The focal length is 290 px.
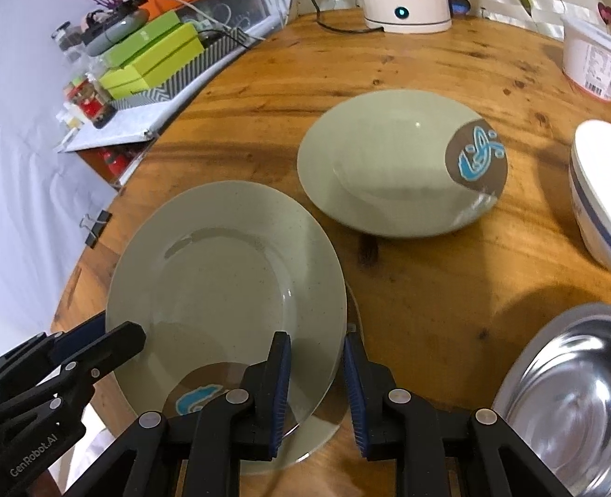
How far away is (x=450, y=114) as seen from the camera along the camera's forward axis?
189 mm

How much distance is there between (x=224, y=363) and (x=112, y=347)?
0.062 metres

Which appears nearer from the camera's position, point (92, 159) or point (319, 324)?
point (319, 324)

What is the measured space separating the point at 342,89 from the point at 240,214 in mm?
201

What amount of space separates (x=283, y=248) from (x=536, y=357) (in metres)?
0.131

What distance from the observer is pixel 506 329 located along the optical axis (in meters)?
0.125

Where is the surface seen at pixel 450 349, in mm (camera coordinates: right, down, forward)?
(77, 52, 131)

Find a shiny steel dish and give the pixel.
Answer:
(585,407)

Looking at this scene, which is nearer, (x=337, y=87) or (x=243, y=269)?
(x=243, y=269)

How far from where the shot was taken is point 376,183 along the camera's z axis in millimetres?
187

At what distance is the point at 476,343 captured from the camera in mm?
127

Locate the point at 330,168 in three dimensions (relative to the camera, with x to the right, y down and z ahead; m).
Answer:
(0.018, -0.057, 0.198)

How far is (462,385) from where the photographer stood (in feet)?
0.393

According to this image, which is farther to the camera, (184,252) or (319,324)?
(184,252)

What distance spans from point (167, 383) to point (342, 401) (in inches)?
3.81

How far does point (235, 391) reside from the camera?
7.7 centimetres

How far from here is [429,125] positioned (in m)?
0.195

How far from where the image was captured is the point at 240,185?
156 mm
